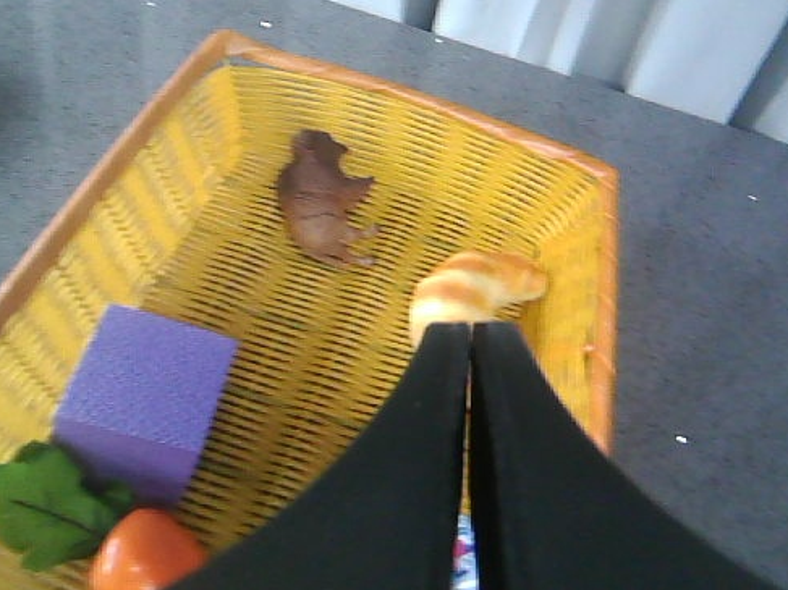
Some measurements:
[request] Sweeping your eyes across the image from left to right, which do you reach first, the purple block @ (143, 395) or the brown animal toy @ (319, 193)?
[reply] The purple block
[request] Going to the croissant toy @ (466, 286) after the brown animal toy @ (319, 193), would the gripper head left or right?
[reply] Right
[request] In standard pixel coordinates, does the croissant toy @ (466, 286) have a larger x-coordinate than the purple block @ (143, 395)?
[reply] Yes
